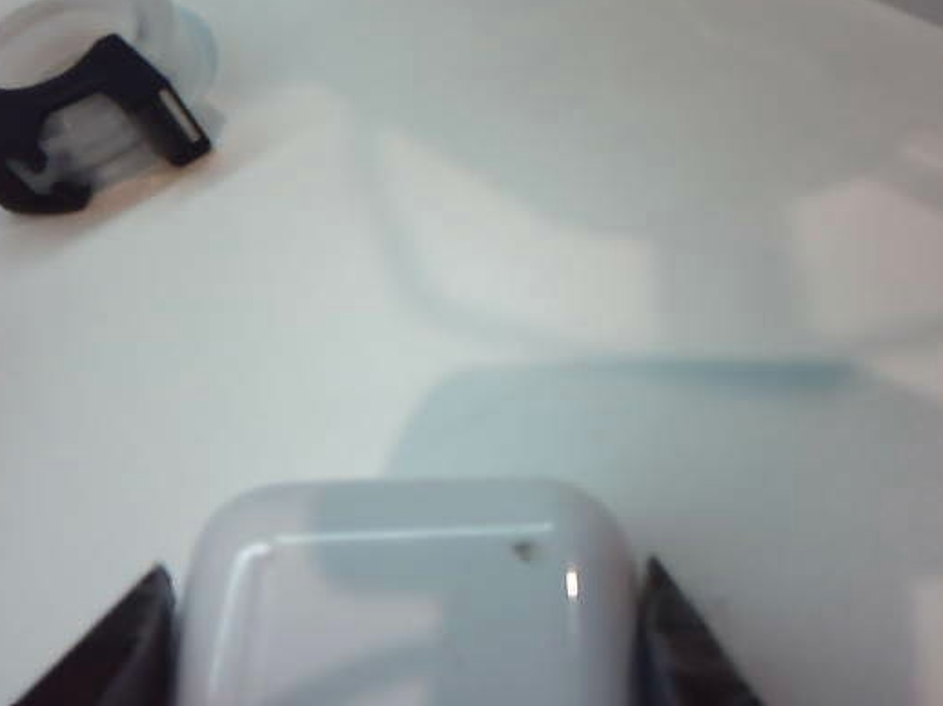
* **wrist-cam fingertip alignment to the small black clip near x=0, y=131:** Left by 3 inches; up by 1 inch.
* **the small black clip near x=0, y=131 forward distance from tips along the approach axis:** 3 inches.
